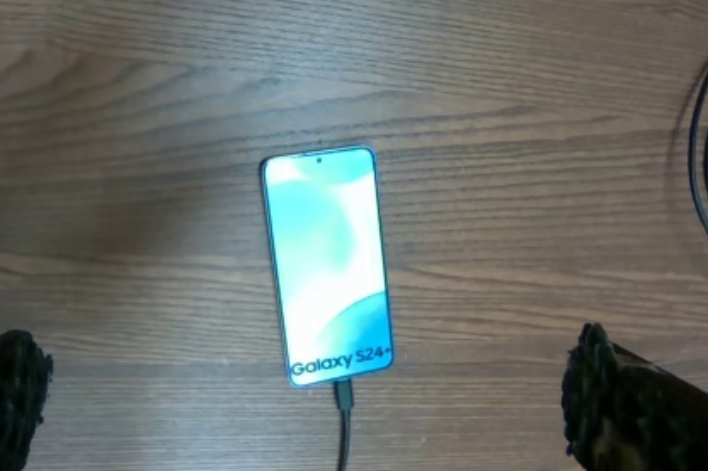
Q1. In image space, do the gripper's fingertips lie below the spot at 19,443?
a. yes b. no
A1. b

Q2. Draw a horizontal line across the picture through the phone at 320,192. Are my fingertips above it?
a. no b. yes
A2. a

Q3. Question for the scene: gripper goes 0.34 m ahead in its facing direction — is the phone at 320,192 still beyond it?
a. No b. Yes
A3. a

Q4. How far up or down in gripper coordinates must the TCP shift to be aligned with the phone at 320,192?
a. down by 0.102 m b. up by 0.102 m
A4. a

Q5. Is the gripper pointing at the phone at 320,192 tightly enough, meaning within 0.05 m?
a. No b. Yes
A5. a

